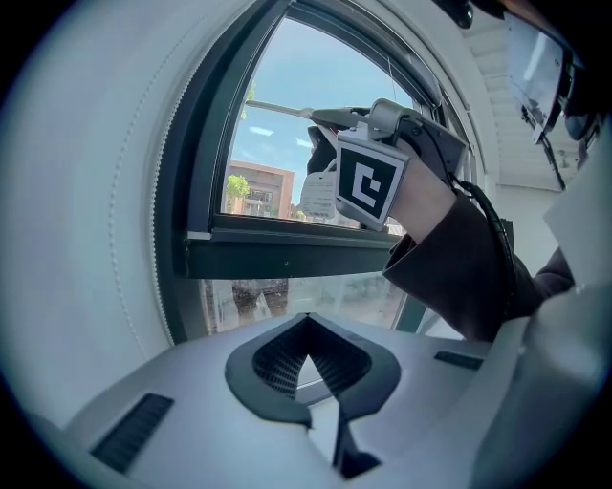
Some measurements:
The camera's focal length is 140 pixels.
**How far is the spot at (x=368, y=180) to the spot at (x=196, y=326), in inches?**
I get 14.1in.

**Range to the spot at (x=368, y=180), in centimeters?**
The depth is 8.9cm.

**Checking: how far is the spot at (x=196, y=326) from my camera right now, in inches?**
It's 8.9in away.

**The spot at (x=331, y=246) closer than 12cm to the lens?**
no

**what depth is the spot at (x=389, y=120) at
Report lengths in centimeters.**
It's about 8.8cm away.

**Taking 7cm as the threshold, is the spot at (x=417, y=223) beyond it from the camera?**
yes

